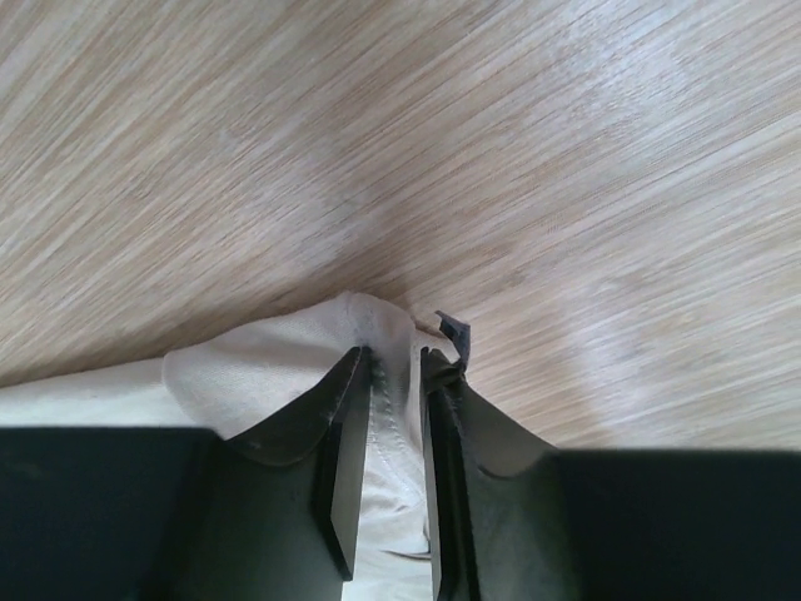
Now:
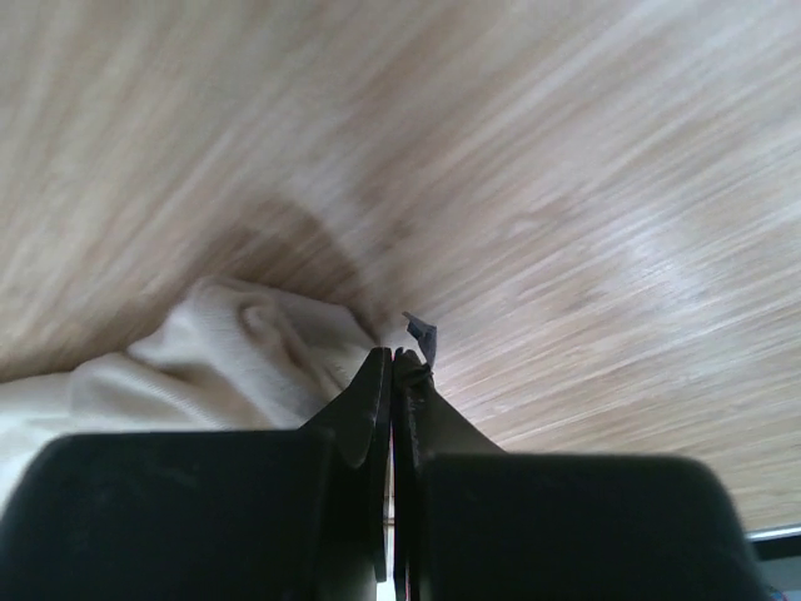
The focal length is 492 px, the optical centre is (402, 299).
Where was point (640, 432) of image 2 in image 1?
hidden
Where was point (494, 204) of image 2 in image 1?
[592, 267]
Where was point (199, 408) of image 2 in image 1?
hidden
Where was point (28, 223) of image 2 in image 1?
[207, 231]
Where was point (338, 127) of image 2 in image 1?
[499, 194]
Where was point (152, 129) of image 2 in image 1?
[356, 174]
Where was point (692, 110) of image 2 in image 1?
[744, 220]
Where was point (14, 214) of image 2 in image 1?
[200, 222]
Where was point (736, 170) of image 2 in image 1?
[765, 265]
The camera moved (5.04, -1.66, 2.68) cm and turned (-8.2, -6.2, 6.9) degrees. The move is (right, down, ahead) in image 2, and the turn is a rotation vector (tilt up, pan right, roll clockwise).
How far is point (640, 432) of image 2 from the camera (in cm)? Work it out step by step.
In image 1: hidden, so can't triangulate
Estimated depth ≈ 19.0 cm
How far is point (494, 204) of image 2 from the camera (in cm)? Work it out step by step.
In image 1: (592, 267)
Lens distortion: small
With the camera's turn undone = (592, 267) rotated by (8.2, 6.2, -6.9) degrees = (651, 164)
Shift in x = 651 − 494 = 157 px
Pixels from centre = 651 − 402 = 249 px
Depth = (focal length × move right − pixels from centre × move ahead) ÷ shift = (492 × 5.04 − 249 × 2.68) ÷ 157 = (2479.68 − 667.32) ÷ 157 = 1812.36 ÷ 157 = 11.5 cm
